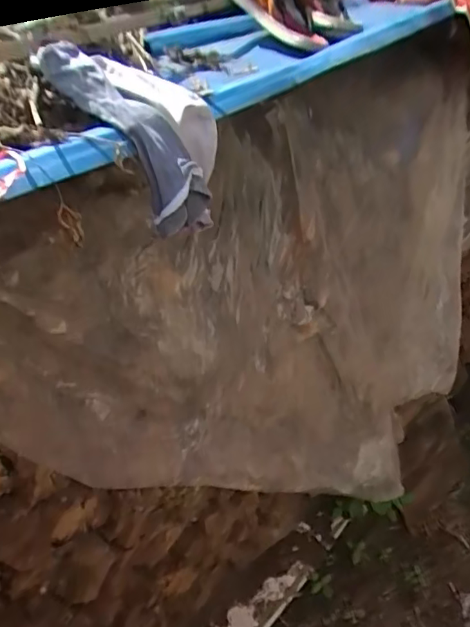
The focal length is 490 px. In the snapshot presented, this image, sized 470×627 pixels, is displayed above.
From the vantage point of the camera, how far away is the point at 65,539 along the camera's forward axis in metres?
0.74

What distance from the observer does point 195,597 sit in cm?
109.2

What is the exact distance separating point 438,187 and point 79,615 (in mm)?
1026

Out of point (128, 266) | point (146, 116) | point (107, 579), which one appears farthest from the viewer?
point (107, 579)

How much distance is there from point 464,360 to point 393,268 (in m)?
1.04

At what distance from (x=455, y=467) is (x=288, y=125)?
1.26 m

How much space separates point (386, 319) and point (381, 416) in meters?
0.20

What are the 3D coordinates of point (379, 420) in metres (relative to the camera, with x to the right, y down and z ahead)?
(0.305, 0.225, 1.036)

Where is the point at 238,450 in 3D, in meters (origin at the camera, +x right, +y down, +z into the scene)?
(0.006, 0.228, 0.816)

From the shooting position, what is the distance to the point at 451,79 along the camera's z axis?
3.358ft

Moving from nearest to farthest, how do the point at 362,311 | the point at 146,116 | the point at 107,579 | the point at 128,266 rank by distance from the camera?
the point at 146,116, the point at 128,266, the point at 107,579, the point at 362,311

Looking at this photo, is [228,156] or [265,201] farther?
[265,201]

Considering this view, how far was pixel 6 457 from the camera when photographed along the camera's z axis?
63.7cm

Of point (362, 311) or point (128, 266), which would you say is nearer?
point (128, 266)

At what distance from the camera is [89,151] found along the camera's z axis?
38.7cm

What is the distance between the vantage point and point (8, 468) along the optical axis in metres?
0.65

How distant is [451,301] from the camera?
1.14 metres

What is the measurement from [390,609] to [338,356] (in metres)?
0.73

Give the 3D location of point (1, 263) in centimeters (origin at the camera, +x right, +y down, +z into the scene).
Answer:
(-23.6, -5.0, 49.7)

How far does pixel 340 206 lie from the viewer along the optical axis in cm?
88.9

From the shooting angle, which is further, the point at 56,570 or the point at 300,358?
the point at 300,358

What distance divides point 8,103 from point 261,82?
10.11 inches

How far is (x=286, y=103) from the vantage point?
0.72 meters
